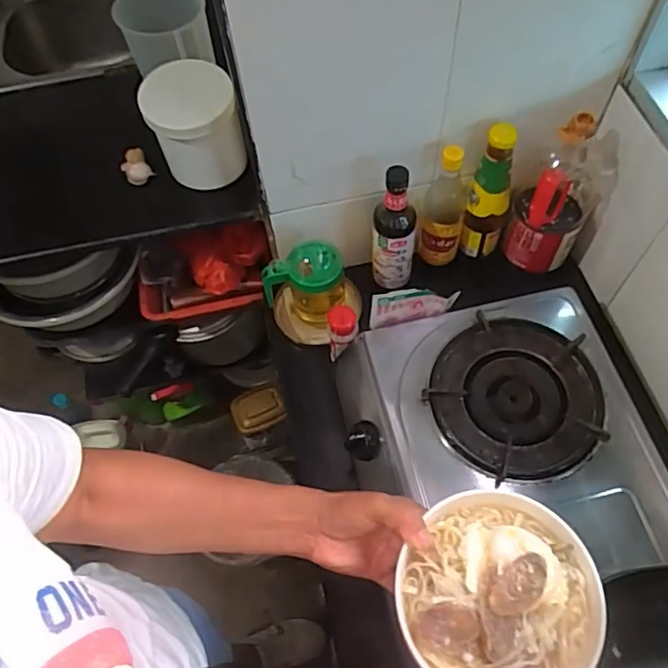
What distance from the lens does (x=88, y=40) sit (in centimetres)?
122.6

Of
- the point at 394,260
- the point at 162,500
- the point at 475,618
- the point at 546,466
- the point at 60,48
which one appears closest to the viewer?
the point at 475,618

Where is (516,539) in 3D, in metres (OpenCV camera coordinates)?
(0.140, 0.159, 0.425)

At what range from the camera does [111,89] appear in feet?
5.117

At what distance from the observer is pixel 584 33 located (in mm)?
723

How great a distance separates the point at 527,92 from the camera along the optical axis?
0.792 meters

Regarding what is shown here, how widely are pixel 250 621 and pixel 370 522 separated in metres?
1.080

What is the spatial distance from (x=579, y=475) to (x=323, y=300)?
459mm

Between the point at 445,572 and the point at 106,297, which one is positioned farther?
the point at 106,297

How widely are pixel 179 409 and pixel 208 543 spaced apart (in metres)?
1.046

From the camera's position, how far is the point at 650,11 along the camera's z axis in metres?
0.694

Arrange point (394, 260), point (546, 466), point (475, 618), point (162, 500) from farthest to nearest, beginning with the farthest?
point (394, 260), point (546, 466), point (162, 500), point (475, 618)

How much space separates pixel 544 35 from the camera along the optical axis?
730mm

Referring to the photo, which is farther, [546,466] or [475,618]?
[546,466]

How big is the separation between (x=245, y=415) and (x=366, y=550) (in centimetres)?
99.2

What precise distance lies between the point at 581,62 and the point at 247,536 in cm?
72.5

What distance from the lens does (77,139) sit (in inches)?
65.27

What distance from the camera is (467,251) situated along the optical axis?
0.954 metres

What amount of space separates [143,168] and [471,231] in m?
0.526

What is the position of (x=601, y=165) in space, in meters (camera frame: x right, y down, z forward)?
(0.408, -0.257, 0.849)

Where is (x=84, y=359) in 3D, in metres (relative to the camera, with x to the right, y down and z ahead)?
(-0.541, 0.057, 1.269)

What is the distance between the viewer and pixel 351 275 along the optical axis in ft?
3.450
